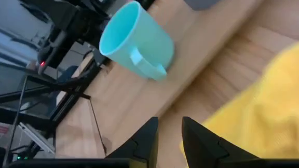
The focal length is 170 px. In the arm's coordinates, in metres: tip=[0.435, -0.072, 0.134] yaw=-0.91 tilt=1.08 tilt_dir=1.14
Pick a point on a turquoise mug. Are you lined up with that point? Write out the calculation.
Turquoise mug: pixel (134, 42)
Spot straight below the gripper: (242, 155)
Error right in the image: about -0.057 m
Error up in the image: about 0.122 m
Image right, in the arm's axes = (cos(yaw), sin(yaw)) = (cos(-0.91), sin(-0.91)) = (0.614, -0.790)
Image up, in the arm's axes = (-sin(yaw), cos(yaw)) = (0.790, 0.614)
Move = error right * image right + error up * image up = -0.057 * (0.614, -0.790) + 0.122 * (0.790, 0.614) = (0.061, 0.120) m
Target = tip + move = (0.435, -0.072) + (0.061, 0.120) = (0.496, 0.048) m
Length of the move = sqrt(0.061^2 + 0.120^2) = 0.135 m
Lined up (within 0.02 m)? 0.135 >= 0.02, so no
